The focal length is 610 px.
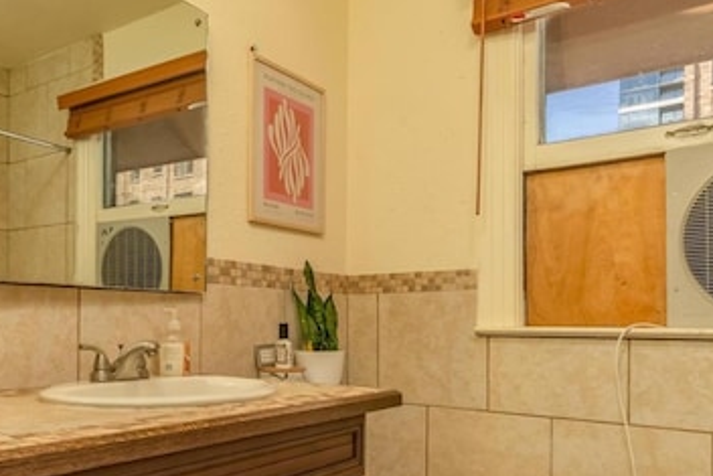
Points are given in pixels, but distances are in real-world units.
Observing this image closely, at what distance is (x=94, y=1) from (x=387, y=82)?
119 cm

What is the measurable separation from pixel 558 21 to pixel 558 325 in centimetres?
98

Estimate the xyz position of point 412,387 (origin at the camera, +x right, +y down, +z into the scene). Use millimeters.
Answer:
(185, 531, 2161)

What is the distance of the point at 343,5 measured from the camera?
96.7 inches

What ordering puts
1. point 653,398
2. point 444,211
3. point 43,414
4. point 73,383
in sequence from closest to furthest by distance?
point 43,414, point 73,383, point 653,398, point 444,211

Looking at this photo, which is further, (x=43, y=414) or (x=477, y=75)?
(x=477, y=75)

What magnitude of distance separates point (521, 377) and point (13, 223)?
5.10 ft

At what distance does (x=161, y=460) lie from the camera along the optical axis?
2.70 feet

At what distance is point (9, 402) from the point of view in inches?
39.2

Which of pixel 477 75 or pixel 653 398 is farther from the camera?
pixel 477 75

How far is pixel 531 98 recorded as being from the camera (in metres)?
2.15

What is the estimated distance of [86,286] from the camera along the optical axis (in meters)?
1.32

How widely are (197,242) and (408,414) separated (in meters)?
1.00

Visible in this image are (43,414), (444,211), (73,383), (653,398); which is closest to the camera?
(43,414)

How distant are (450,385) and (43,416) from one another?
4.92 ft

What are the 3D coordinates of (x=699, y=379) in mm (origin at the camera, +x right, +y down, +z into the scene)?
(907, 395, 1811)

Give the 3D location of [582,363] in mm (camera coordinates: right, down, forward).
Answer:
(657, 385, 1942)

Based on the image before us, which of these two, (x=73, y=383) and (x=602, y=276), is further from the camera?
(x=602, y=276)

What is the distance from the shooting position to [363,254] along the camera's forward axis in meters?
2.34

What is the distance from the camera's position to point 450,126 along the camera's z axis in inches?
87.8

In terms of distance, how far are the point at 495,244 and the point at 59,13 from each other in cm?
146

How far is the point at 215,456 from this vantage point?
0.92 m

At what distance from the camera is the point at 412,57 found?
2327 mm
